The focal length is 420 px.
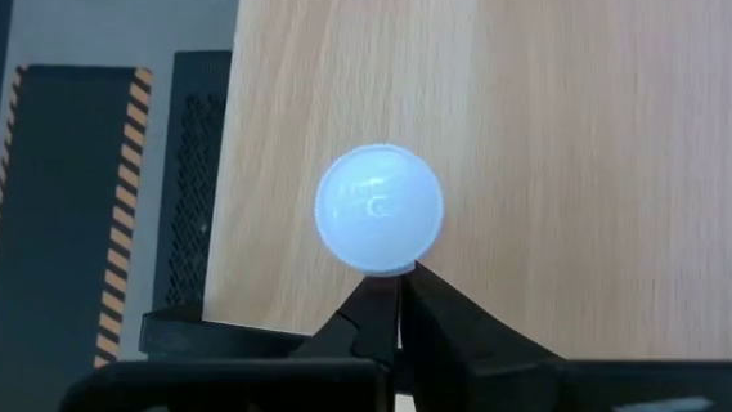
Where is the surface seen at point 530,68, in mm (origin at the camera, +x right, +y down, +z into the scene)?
(55, -46, 141)

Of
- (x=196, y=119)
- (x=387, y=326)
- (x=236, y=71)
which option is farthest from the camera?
(x=196, y=119)

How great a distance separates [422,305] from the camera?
3.08 inches

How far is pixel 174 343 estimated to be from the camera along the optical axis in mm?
118

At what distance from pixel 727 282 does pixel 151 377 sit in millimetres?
158

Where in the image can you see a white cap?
(377, 209)

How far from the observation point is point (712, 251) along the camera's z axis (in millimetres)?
128

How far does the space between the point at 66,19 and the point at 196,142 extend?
1.193 meters

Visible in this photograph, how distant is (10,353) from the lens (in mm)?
1315

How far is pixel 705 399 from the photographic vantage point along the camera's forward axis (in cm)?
3.6

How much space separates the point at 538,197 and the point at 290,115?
0.091 m

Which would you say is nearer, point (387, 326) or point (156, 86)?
point (387, 326)

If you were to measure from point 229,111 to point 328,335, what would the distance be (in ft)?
0.384

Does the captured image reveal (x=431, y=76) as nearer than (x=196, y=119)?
Yes

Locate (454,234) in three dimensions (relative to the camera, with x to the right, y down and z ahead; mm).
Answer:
(30, 10, 141)

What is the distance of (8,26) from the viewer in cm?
140.7

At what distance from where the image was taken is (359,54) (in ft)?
0.494

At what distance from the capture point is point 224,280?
0.152 m

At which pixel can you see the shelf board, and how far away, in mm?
(544, 124), 139 mm
